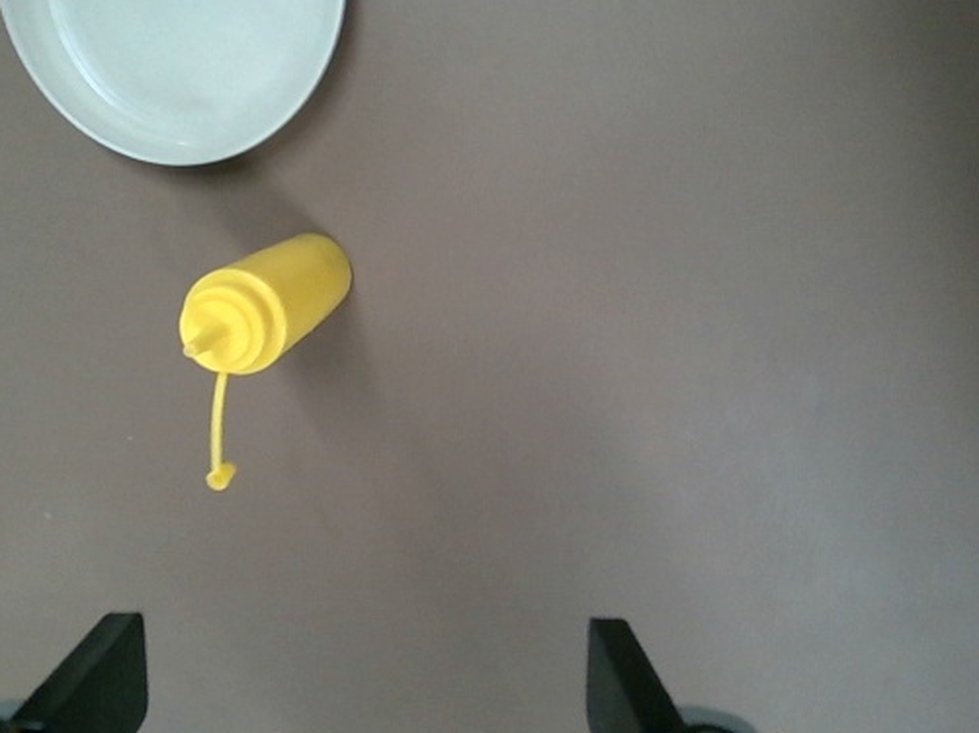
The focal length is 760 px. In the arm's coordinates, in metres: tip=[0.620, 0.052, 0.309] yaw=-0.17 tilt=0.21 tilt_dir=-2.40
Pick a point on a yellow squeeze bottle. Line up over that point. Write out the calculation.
Yellow squeeze bottle: pixel (258, 305)
Going straight down, the gripper lands at: (466, 317)
Gap right in the image ≈ -0.079 m
Gap up in the image ≈ 0.036 m
Image right, in the arm's axes = (cos(yaw), sin(yaw)) = (cos(-0.17), sin(-0.17)) = (0.986, -0.169)
Image up, in the arm's axes = (-sin(yaw), cos(yaw)) = (0.169, 0.986)
Move = gap right × image right + gap up × image up = -0.079 × (0.986, -0.169) + 0.036 × (0.169, 0.986) = (-0.072, 0.049) m
Goal = tip + move = (0.620, 0.052) + (-0.072, 0.049) = (0.548, 0.101) m
Length of the move = √((-0.072)² + 0.049²) = 0.087 m
Lined up already (within 0.02 m)? 0.087 ≥ 0.02, so no
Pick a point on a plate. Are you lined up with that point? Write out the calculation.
Plate: pixel (172, 14)
Going straight down, the gripper lands at: (466, 317)
Gap right in the image ≈ -0.168 m
Gap up in the image ≈ 0.173 m
Image right, in the arm's axes = (cos(yaw), sin(yaw)) = (cos(-0.17), sin(-0.17)) = (0.986, -0.169)
Image up, in the arm's axes = (-sin(yaw), cos(yaw)) = (0.169, 0.986)
Move = gap right × image right + gap up × image up = -0.168 × (0.986, -0.169) + 0.173 × (0.169, 0.986) = (-0.136, 0.199) m
Goal = tip + move = (0.620, 0.052) + (-0.136, 0.199) = (0.484, 0.251) m
Length of the move = √((-0.136)² + 0.199²) = 0.241 m
Lined up (within 0.02 m)? 0.241 ≥ 0.02, so no
